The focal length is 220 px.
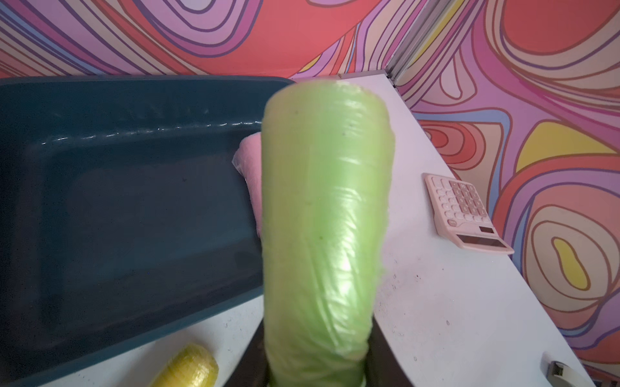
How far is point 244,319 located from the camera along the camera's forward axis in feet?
0.80

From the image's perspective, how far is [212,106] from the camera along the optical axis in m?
0.30

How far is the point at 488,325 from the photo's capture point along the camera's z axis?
1.116 ft

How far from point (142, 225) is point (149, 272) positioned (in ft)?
0.17

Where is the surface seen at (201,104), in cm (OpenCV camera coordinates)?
(-14.6, -10.7, 29.0)

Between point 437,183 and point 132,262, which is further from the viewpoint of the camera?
point 437,183

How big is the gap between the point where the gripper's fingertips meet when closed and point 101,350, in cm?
16.5

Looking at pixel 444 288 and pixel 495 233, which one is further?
pixel 495 233

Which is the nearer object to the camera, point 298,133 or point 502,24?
point 298,133

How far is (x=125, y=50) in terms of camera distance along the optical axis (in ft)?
0.93

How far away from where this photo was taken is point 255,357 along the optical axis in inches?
2.64

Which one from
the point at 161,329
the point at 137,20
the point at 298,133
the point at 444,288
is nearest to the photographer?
the point at 298,133

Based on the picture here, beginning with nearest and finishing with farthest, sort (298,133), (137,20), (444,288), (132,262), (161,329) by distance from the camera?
1. (298,133)
2. (161,329)
3. (132,262)
4. (137,20)
5. (444,288)

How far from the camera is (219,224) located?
0.27 metres

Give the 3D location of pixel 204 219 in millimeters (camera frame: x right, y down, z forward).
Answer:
(-133, 34, 269)

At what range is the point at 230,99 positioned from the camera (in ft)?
0.99

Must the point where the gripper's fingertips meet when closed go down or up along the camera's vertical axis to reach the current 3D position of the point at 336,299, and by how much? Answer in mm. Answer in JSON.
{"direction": "up", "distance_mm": 23}

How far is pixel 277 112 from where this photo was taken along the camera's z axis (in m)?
0.07

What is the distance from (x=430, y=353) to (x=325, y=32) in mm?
506

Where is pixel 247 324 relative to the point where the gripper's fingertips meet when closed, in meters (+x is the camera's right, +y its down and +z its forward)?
(-0.072, 0.091, 0.148)

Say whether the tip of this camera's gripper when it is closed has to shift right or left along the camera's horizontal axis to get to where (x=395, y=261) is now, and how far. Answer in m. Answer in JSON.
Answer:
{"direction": "right", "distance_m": 0.130}

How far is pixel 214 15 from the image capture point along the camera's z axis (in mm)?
298

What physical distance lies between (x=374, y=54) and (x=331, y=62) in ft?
0.39

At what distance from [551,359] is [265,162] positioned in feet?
1.83

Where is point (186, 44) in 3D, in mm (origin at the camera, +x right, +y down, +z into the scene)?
(-179, -196, 312)

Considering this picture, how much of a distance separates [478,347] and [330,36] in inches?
21.19

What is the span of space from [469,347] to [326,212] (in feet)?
1.31
